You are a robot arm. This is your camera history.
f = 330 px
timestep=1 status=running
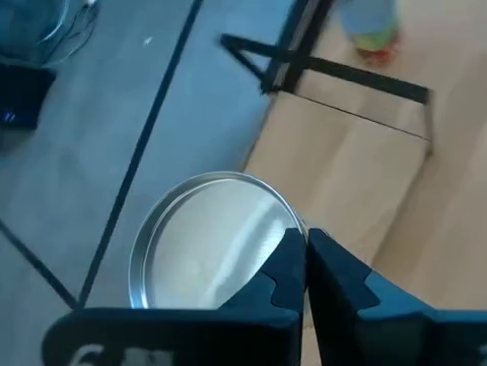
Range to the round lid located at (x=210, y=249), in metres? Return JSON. {"result_m": 0.131}
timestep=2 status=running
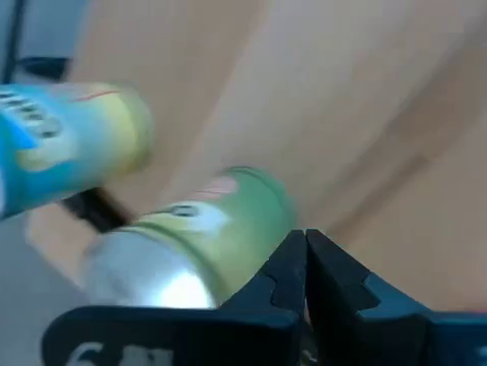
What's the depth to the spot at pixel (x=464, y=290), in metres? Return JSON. {"result_m": 0.213}
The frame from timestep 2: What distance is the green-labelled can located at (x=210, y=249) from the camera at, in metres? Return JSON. {"result_m": 0.132}
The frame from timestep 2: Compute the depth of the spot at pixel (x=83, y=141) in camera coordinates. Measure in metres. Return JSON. {"result_m": 0.184}
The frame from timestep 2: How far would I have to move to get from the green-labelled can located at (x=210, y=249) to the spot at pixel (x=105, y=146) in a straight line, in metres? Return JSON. {"result_m": 0.104}
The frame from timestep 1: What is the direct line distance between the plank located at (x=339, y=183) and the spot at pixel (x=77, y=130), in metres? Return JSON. {"result_m": 2.276}
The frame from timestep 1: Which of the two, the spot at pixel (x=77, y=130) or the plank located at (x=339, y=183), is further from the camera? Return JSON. {"result": "spot at pixel (x=77, y=130)"}
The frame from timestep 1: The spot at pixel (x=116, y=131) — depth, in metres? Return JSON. {"result_m": 2.063}
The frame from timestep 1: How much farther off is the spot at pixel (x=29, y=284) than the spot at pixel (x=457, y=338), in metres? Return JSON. {"result_m": 2.291}
